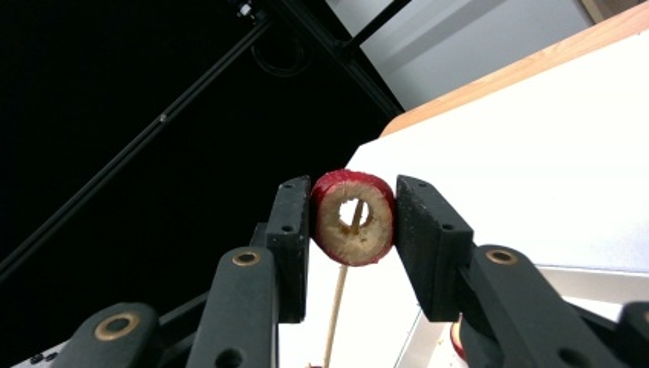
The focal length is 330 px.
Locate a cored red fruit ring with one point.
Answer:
[337, 230]

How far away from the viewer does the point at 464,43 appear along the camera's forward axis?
1.554 metres

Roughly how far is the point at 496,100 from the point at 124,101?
51.90 inches

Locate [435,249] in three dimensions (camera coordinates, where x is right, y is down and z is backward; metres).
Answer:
(0.025, 0.015, -0.074)

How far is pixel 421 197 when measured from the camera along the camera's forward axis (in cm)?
8.6

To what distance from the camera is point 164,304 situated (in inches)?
51.28

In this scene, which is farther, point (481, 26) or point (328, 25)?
point (328, 25)

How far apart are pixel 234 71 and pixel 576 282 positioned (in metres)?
1.534

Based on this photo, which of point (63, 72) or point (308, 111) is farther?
point (308, 111)

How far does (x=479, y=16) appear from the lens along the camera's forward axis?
143.6 centimetres

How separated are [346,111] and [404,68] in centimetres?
41.0

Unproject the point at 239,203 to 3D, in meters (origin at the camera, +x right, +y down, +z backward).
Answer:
(-0.374, 0.086, -1.474)

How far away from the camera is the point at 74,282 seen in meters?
1.157

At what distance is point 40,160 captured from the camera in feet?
3.680

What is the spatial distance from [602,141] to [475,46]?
5.001 feet

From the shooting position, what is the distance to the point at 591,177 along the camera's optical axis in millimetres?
217

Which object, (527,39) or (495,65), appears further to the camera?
(495,65)

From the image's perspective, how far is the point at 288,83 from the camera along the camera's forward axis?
1626 millimetres
